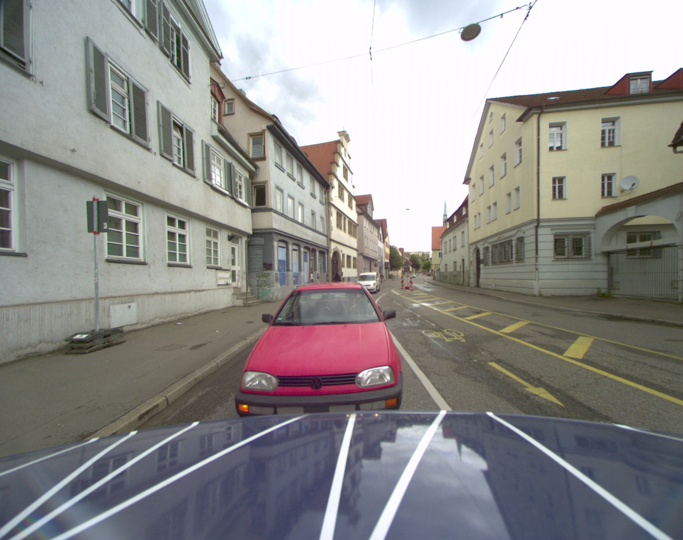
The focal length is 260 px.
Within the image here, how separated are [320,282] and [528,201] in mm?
15401

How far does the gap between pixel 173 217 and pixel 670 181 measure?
24.0 meters

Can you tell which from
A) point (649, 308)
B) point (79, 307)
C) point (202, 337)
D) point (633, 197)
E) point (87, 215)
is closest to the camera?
point (87, 215)

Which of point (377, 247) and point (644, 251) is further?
point (377, 247)

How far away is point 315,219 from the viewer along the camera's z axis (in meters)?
21.5

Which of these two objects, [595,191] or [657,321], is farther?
[595,191]

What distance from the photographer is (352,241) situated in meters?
32.0

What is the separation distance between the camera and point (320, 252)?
74.4ft

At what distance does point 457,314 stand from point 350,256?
21.6 meters

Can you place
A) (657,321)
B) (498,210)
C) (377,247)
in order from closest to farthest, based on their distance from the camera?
1. (657,321)
2. (498,210)
3. (377,247)

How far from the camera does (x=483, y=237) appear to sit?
22884mm

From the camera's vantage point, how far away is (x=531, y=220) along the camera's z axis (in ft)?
50.0

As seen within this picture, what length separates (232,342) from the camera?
6.41 meters

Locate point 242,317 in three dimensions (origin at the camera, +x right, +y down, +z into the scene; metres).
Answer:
(-3.63, 1.77, 9.90)

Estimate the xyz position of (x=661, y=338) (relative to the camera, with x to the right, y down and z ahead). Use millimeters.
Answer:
(7966, 1695, 6078)

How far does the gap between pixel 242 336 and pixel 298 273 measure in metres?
11.1

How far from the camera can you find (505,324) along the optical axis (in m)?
7.87

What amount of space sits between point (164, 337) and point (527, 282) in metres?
18.5

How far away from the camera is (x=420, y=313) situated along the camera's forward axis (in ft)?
35.3

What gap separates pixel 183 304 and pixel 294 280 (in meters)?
8.65

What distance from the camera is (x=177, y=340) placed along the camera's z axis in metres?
6.63

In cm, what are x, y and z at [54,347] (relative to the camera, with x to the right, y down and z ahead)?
(-538, 146, 521)
